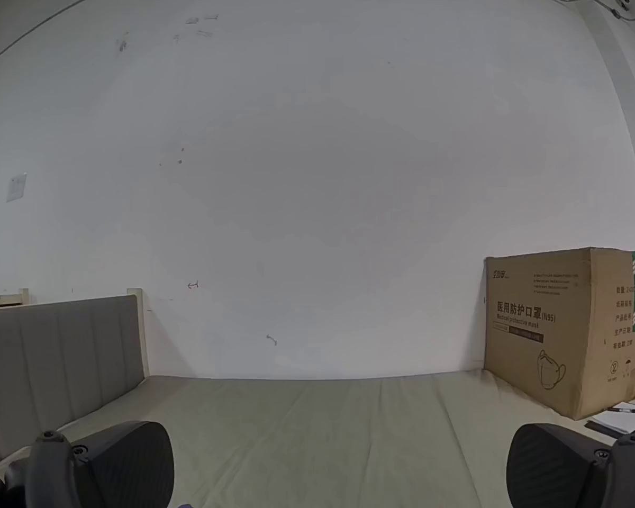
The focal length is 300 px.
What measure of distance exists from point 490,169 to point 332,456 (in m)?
1.318

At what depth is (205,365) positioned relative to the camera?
115.8 centimetres

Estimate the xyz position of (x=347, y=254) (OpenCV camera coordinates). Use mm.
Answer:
(120, 1, 1193)

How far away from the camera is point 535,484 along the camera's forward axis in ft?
0.165

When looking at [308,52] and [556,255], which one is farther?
[308,52]

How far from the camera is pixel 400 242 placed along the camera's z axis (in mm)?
1195

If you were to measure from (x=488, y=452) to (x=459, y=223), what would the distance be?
3.069 ft

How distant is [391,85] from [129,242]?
1.387 metres

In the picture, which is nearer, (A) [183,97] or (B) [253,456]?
(B) [253,456]

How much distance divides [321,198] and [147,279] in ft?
2.725

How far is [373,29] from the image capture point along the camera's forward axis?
127.9cm

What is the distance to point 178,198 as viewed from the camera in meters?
1.217

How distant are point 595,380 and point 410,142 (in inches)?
44.97

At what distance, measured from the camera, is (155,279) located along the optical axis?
3.905 feet

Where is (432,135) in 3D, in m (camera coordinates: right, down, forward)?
(0.504, -0.544, 1.227)

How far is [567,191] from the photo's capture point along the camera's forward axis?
1200 millimetres

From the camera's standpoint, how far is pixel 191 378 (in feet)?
3.684

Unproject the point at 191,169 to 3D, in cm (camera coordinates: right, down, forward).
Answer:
(-55.4, -37.7, 122.7)

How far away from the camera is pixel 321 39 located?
4.186 ft

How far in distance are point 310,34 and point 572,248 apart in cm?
172.8

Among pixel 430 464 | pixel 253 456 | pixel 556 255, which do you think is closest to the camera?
pixel 430 464

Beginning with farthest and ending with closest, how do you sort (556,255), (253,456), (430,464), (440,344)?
(440,344)
(556,255)
(253,456)
(430,464)

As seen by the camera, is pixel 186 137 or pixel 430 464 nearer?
pixel 430 464
